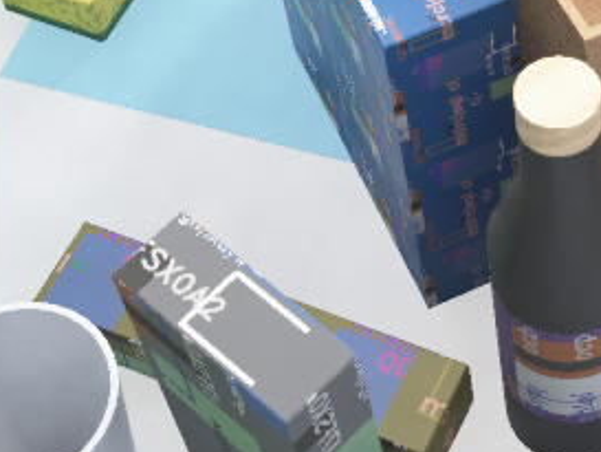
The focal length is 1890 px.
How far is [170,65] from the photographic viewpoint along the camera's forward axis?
37.81 inches

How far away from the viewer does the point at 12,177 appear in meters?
0.937

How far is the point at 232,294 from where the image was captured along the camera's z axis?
669 mm

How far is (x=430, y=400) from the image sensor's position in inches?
31.56
